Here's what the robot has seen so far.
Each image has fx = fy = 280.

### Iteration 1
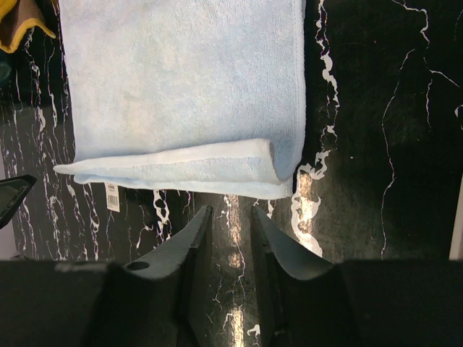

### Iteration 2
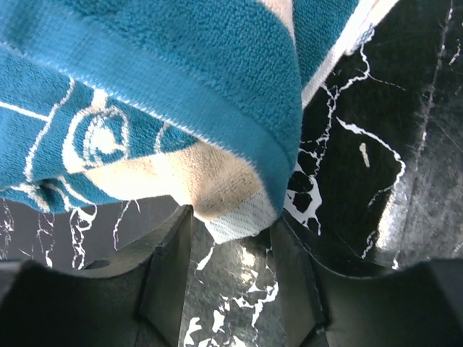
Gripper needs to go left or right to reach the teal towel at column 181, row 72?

left

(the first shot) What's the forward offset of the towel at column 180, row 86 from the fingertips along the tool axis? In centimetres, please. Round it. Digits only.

16

